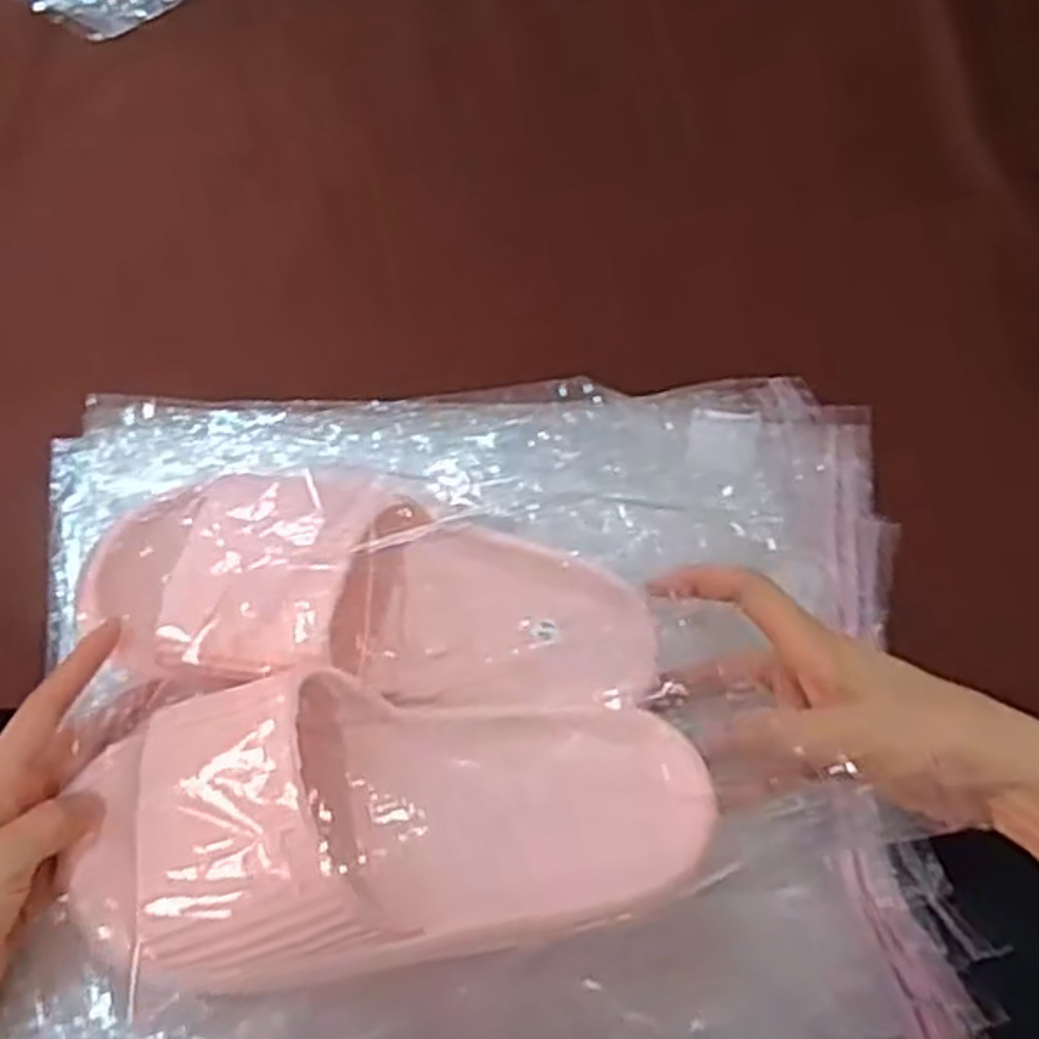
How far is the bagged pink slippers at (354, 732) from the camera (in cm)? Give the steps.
Edges: (79, 776), (711, 776)
Real size ≈ 26.2 cm
Apparent size = 711 - 79 = 632 px
Focal length ≈ 1040 px
Depth = focal length * real size / apparent size = 1040 * 26.2 / 632 = 43.1 cm
